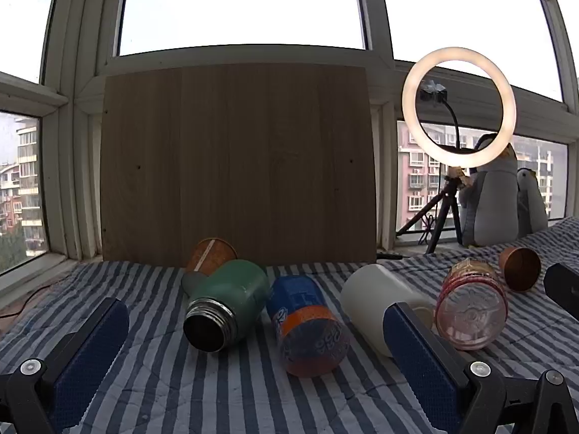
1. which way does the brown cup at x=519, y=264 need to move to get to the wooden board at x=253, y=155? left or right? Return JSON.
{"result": "left"}
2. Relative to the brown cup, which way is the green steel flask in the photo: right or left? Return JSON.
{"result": "left"}
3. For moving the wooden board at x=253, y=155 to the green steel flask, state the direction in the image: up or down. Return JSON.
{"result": "down"}
